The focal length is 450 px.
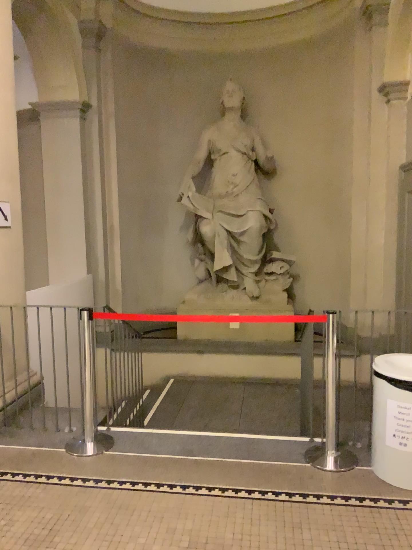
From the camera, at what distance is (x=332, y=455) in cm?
305

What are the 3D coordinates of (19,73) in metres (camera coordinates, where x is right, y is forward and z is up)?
(-1.70, 4.16, 1.79)

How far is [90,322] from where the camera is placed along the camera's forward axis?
3332mm

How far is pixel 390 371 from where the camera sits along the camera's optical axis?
274 centimetres

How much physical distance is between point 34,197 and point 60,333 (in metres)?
1.53

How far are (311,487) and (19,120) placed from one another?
3.76 meters

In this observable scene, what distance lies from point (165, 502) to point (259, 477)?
638 mm

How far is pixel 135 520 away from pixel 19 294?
2322mm

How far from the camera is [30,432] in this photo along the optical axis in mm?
3479

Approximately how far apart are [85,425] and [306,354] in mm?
1729

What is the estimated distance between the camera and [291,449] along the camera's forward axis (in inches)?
126

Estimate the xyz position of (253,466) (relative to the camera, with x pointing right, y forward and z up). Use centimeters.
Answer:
(32, 301, -130)

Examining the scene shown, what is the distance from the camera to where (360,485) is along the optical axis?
9.01 ft

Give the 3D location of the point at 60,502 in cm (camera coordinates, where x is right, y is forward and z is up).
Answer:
(-84, 264, -135)

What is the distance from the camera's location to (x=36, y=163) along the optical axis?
14.5 ft

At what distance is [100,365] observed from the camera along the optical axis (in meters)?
3.64

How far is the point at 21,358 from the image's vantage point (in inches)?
155
